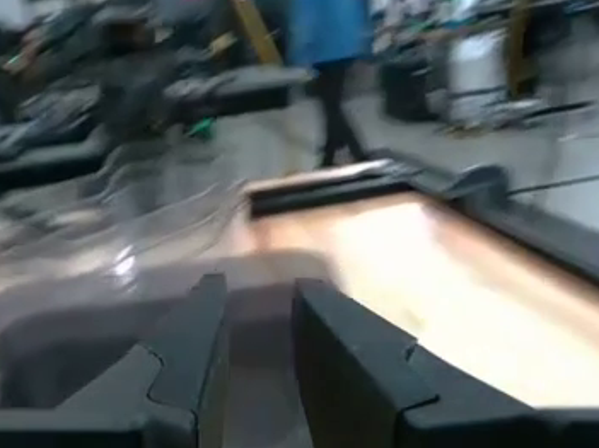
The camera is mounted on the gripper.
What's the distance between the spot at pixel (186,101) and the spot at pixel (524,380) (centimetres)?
38.8 centimetres.
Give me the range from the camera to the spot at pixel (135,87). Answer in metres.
0.486 metres.
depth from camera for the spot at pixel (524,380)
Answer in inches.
16.4 inches.
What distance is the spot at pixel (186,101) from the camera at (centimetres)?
56.1 centimetres.
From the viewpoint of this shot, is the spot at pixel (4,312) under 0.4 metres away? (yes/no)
Yes.
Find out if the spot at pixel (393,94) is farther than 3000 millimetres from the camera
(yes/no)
Yes.
